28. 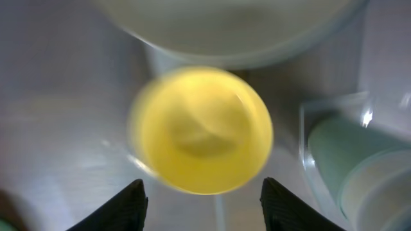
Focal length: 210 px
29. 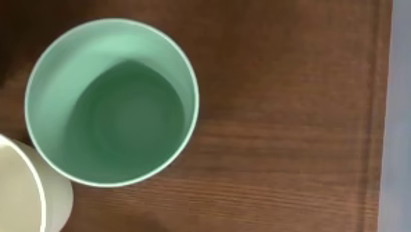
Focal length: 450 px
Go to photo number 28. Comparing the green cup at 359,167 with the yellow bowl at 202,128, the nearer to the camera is the green cup.
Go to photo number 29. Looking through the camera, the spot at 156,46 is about 9 inches away.
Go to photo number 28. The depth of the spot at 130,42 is 8 inches.
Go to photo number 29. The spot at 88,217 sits 11 inches from the camera.
